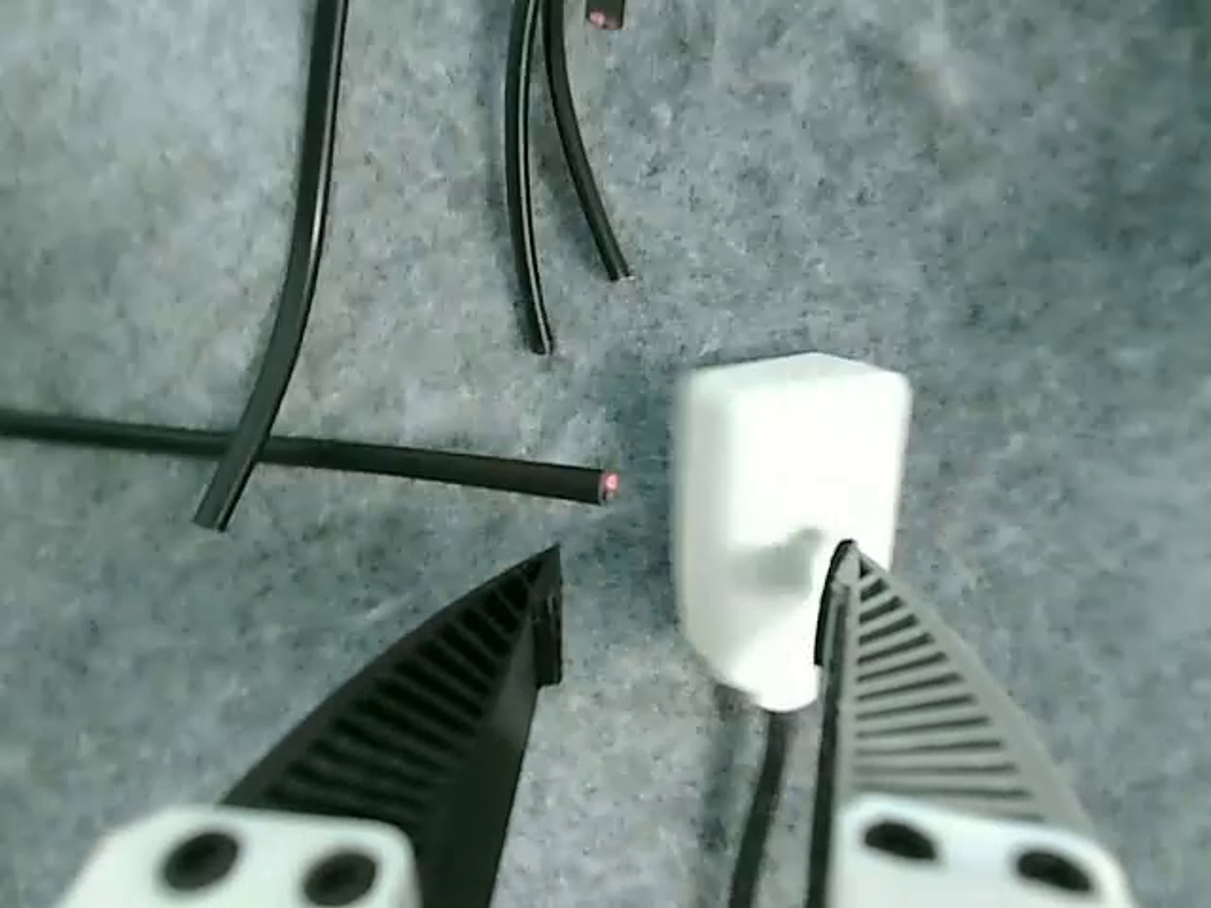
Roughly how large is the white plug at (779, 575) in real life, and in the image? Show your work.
Real size ≈ 6.1 cm
Edges: (769, 708), (796, 357)
Size in pixels = sqrt((796 - 769)^2 + (708 - 357)^2) = 352 px
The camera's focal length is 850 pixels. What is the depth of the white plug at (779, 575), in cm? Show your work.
Distance from the camera = focal length * real size / size in pixels = 850 * 6.1 / 352 = 14.7 cm
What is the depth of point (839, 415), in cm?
13.7
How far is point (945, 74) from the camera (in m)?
0.136
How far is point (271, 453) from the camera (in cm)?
15.9
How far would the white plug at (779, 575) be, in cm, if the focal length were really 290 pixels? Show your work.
Distance from the camera = focal length * real size / size in pixels = 290 * 6.1 / 352 = 5.0 cm
